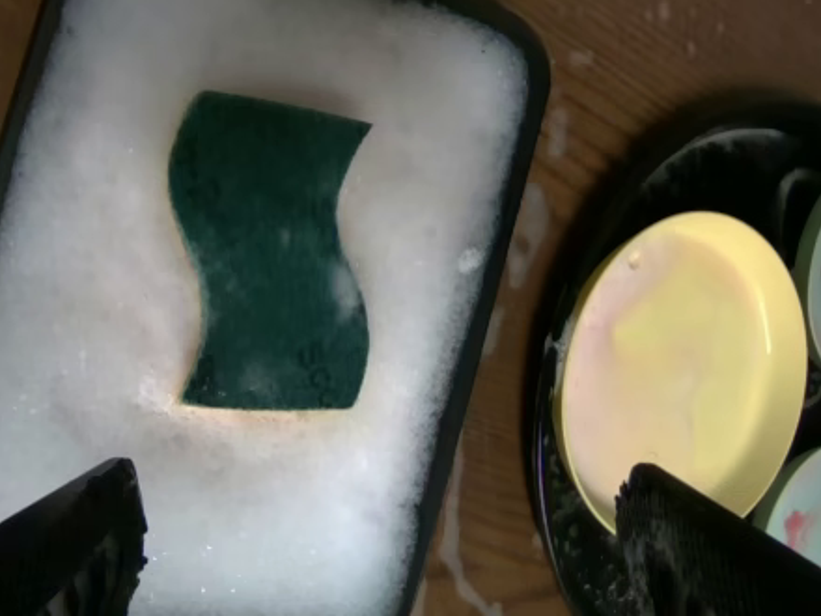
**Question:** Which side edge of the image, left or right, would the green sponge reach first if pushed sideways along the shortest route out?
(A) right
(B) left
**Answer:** (B) left

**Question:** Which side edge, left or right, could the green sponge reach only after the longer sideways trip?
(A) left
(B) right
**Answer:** (B) right

